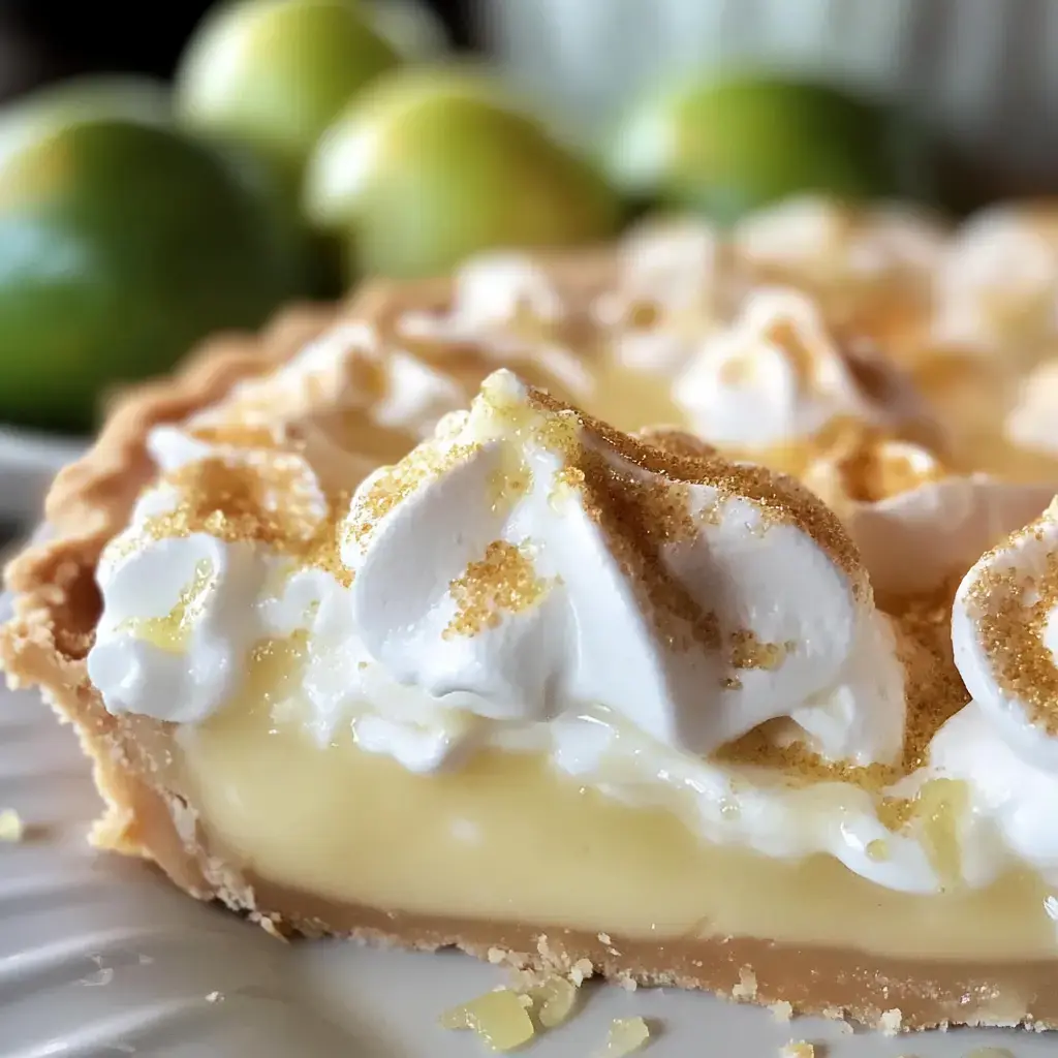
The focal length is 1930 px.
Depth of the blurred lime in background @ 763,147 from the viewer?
30.1 centimetres

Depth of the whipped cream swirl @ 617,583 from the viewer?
15.6 centimetres

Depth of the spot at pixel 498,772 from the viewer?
17.0 centimetres

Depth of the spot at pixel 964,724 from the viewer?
16.1 centimetres

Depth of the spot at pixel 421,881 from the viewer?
17.4 centimetres

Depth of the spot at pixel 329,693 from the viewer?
16.9 centimetres

